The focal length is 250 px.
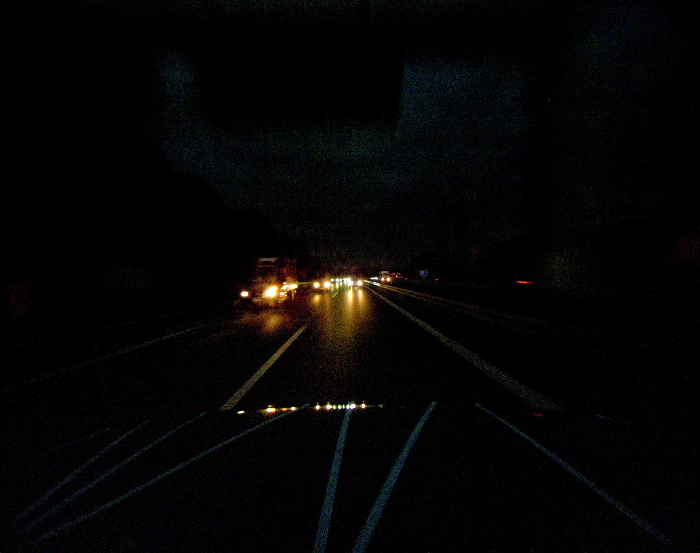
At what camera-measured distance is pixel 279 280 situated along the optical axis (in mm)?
14281

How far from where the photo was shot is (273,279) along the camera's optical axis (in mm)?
15000

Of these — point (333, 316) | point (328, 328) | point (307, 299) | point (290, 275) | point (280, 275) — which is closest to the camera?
point (328, 328)

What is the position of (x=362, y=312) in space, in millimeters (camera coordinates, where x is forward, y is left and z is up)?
(11573, -504, -1536)

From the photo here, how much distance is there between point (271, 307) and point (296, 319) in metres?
4.93

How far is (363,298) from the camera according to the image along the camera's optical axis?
59.4 feet

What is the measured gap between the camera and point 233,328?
28.2ft

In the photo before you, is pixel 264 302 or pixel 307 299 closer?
pixel 264 302

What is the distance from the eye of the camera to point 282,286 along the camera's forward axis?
14720mm

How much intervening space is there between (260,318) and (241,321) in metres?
0.86

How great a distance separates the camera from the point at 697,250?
53.5 meters

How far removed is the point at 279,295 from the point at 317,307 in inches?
97.2

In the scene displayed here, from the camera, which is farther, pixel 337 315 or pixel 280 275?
pixel 280 275

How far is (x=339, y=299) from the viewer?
57.9ft

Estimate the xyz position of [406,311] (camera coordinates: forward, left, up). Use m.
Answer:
(11.57, -2.59, -1.53)

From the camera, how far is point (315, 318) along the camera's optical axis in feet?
33.2

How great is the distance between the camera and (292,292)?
17.4 metres

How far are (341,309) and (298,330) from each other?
4928mm

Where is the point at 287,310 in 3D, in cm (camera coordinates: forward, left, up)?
(1296, 339, -164)

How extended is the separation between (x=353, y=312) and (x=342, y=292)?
1409 cm

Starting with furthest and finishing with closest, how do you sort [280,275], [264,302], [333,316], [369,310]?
[280,275], [264,302], [369,310], [333,316]

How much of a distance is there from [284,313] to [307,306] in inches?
97.5
